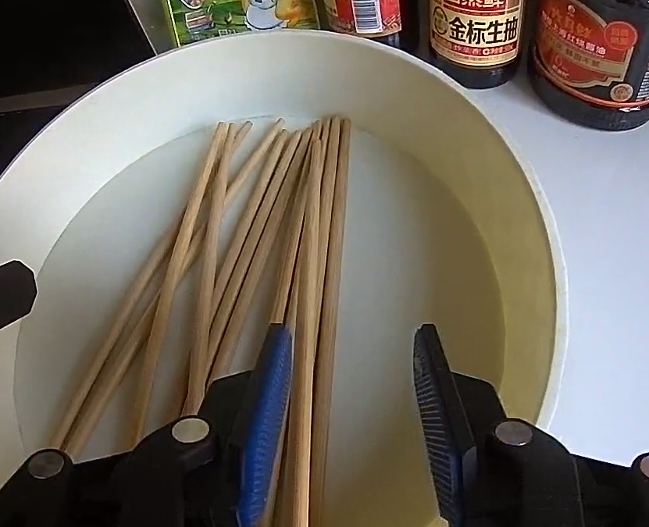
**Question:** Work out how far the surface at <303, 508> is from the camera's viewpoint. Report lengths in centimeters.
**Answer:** 17.0

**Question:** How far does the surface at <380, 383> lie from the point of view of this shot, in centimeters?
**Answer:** 19.6

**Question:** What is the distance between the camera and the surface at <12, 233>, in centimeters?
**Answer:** 23.9

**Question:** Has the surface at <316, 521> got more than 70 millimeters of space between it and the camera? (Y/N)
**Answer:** Y

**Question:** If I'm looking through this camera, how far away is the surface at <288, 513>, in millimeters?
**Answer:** 171

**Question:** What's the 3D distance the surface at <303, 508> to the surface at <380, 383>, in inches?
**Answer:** 2.4

